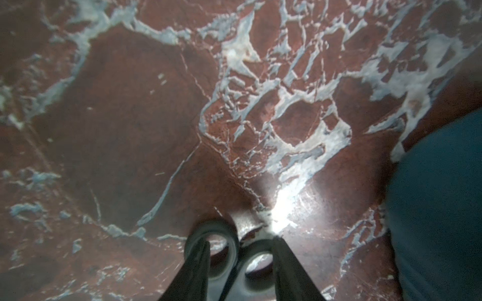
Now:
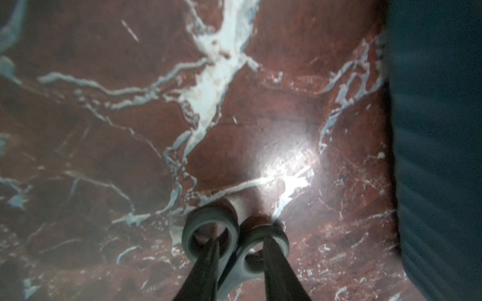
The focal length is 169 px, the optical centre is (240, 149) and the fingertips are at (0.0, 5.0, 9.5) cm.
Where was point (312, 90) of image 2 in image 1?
[334, 237]
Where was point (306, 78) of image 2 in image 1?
[330, 230]
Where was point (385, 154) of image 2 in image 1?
[394, 276]
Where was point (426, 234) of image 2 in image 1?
out of view
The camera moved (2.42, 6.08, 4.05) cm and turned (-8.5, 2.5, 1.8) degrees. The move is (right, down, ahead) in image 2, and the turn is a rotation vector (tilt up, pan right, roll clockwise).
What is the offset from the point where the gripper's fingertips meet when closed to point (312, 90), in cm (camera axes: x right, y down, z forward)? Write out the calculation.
Match in image 1: (334, 237)
Lens distortion: small, but non-square pixels can throw off triangulation
Estimated depth ≈ 7.9 cm
Right of the camera ≈ 3.3 cm
Down from the camera ≈ -2.6 cm
From the fingertips = (right, down, depth) − fingertips = (3.3, -2.6, 7.9) − (0.0, 5.0, 9.5) = (3.3, -7.6, -1.6) cm
Between the fingers? no
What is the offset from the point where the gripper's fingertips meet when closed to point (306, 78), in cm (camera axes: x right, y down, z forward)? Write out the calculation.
Match in image 1: (330, 230)
Lens distortion: small
With the camera's turn undone = (330, 230) rotated by (8.5, -2.5, -1.8) degrees = (318, 197)
Parallax in y = 197 − 78 = 119 px
Pixels from centre = 197 − 149 = 48 px
Depth = (focal length × move down − pixels from centre × move ahead) / parallax = (169 × 6.08 − 48 × 4.05) / 119 = (1027.52 − 194.4) / 119 = 833.12 / 119 = 7.0 cm
Right of the camera ≈ 2.7 cm
Down from the camera ≈ -2.8 cm
From the fingertips = (right, down, depth) − fingertips = (2.7, -2.8, 7.0) − (0.0, 5.0, 9.5) = (2.7, -7.8, -2.5) cm
Between the fingers? no
